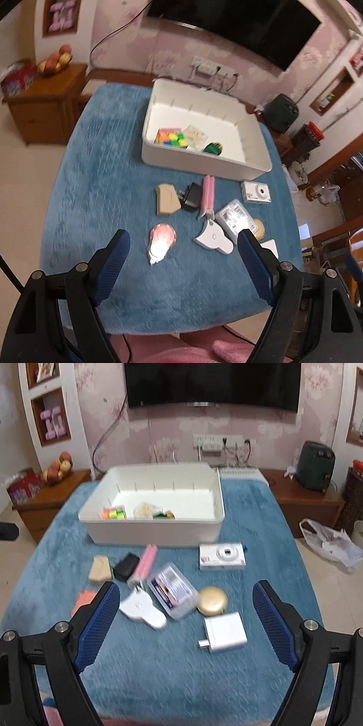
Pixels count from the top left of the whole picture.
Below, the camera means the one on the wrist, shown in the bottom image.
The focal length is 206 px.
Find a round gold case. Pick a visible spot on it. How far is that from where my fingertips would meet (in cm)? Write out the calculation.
Where the fingertips would meet: at (189, 585), depth: about 12.9 cm
Round gold case: at (212, 600), depth: about 32.6 cm
Ahead = object depth - fingertip depth = 32.6 - 12.9 = 19.7 cm
Right of the fingertips: about 4.1 cm
Down from the fingertips: about 8.3 cm
Distance = sqrt(ahead^2 + right^2 + down^2) = sqrt(19.7^2 + 4.1^2 + 8.3^2) = 21.8 cm
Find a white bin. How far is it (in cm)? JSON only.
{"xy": [151, 531], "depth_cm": 40.8}
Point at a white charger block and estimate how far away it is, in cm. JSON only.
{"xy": [225, 631], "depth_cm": 27.2}
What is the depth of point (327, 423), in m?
1.097
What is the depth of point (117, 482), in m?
0.592
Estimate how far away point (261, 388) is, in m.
0.959
